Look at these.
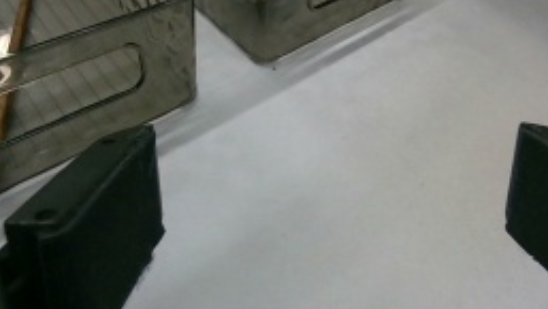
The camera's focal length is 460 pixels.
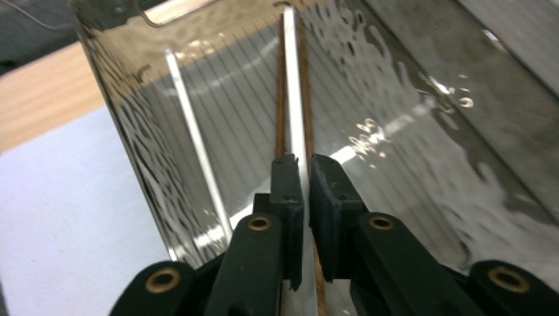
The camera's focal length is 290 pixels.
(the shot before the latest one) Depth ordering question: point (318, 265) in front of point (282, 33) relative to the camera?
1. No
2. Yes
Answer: 2
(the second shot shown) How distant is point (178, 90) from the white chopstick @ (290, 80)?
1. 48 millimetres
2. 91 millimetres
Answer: 2
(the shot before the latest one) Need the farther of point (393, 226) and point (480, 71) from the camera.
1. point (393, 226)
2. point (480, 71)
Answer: 2
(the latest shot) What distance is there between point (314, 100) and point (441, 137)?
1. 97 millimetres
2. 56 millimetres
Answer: 1
